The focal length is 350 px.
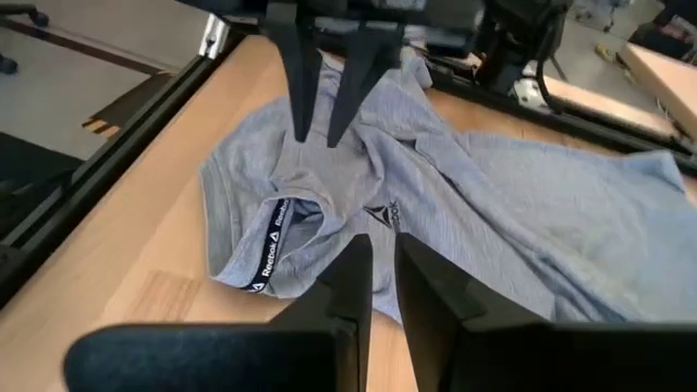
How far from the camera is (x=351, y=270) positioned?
0.258 ft

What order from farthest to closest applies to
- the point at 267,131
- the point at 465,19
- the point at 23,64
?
the point at 23,64
the point at 267,131
the point at 465,19

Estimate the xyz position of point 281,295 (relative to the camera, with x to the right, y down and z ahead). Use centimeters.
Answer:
(-4.4, 6.6, 23.6)

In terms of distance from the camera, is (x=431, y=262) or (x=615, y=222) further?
(x=615, y=222)

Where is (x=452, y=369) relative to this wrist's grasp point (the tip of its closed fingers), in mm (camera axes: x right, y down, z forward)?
(9, 13, -44)

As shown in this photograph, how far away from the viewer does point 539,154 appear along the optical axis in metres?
0.460

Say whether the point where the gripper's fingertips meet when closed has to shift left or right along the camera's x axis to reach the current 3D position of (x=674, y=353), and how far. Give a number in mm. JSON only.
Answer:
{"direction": "right", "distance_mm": 22}

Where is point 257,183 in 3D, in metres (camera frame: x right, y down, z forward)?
(-0.075, -0.011, 0.297)

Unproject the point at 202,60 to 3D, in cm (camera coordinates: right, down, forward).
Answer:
(-16.8, -15.7, 40.6)

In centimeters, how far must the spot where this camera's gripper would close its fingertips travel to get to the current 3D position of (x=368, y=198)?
20.0

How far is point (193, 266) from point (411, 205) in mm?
186

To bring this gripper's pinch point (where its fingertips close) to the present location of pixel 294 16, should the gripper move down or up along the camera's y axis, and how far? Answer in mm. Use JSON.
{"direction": "up", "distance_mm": 130}

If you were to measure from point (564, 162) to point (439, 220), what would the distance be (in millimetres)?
256

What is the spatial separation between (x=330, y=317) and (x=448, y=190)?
0.298m

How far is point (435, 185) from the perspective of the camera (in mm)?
343

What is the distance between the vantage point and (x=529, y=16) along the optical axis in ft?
1.364

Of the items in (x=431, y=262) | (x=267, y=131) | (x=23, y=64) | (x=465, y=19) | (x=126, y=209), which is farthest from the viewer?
(x=23, y=64)

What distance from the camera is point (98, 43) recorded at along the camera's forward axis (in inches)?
60.63

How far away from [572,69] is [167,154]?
12.208ft

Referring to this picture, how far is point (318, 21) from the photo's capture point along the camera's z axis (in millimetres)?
233

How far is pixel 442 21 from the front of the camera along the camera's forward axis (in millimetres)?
199

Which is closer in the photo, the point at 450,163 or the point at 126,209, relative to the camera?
the point at 126,209

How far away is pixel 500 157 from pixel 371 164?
18.5 cm

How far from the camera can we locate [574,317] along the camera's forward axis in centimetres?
27.9

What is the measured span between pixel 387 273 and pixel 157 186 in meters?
0.192

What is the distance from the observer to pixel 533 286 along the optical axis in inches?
11.57

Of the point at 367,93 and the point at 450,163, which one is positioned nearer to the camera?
the point at 367,93
